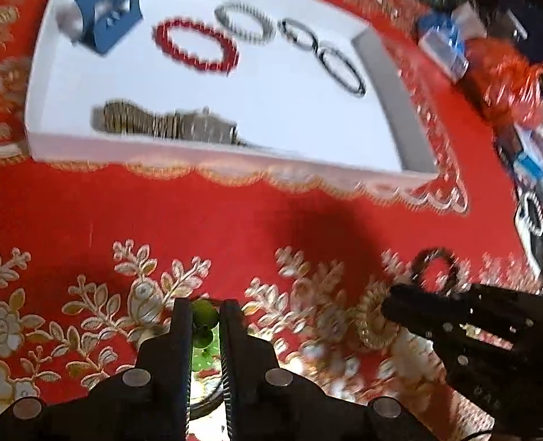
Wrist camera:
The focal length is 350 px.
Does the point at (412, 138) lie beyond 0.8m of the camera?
No.
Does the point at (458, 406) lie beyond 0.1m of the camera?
Yes.
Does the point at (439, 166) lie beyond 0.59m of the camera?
No.
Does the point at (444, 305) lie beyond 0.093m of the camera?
Yes.
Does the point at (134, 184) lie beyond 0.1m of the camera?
Yes.
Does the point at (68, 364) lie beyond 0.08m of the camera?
Yes.
